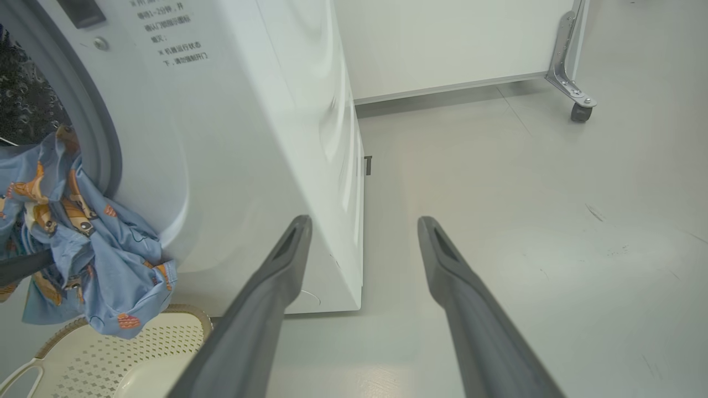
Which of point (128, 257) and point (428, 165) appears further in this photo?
point (428, 165)

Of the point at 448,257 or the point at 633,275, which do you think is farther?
the point at 633,275

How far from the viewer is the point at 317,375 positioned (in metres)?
0.391

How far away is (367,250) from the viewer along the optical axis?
521 mm

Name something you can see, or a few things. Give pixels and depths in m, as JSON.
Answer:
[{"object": "washer", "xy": [249, 139], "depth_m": 0.192}]

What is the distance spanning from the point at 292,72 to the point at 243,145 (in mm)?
80

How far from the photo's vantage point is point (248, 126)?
0.185 m

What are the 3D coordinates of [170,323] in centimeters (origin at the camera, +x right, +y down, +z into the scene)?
(-24.7, 17.1, 36.5)

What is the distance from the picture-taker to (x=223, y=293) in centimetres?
37.3

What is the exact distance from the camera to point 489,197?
0.558 m

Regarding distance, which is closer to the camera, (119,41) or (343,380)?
(119,41)

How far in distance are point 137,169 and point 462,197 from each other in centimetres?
53.8

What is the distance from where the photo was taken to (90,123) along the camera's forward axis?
0.656ft

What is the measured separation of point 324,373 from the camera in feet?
1.278

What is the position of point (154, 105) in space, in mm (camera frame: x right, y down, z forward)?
(-140, -65, 190)

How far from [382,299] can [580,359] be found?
0.903ft

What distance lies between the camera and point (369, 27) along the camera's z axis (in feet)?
2.090

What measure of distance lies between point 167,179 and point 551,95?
93.2cm
